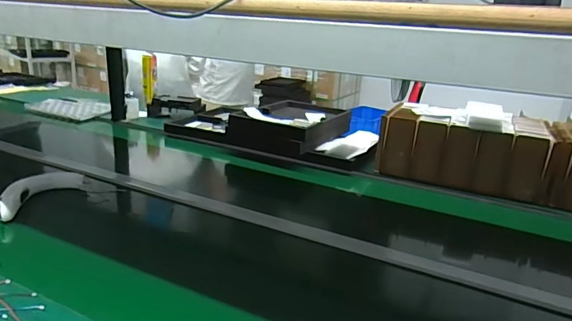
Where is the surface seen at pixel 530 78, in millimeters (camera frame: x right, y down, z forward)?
(172, -58, 294)

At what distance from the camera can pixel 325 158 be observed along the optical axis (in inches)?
52.25

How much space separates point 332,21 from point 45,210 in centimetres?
97.7

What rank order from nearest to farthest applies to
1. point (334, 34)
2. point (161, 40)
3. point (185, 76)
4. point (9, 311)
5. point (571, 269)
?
point (334, 34), point (161, 40), point (9, 311), point (571, 269), point (185, 76)

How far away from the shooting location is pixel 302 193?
4.730 ft

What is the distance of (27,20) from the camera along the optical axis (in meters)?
0.51

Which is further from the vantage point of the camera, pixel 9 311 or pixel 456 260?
pixel 456 260

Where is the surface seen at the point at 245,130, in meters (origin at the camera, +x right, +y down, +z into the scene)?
(-0.135, -0.100, 1.399)

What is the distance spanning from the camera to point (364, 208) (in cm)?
139.0

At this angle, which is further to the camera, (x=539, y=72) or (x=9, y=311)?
(x=9, y=311)

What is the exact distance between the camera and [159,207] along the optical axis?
2060 millimetres

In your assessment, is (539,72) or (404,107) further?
(404,107)

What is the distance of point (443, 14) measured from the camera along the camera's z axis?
31.0 centimetres

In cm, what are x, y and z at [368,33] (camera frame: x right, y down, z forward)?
(6.6, -10.2, 33.5)

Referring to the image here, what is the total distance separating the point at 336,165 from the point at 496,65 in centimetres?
103.9

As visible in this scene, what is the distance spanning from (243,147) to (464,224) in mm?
746

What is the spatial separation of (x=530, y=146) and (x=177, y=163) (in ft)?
5.39

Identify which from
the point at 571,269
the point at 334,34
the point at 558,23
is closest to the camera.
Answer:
the point at 558,23

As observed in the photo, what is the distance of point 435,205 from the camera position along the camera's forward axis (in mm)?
1287

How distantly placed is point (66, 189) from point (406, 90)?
172.2 centimetres

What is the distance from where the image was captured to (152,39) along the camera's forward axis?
43.1cm

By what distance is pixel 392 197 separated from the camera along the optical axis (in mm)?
1336

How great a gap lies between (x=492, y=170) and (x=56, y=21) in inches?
44.27
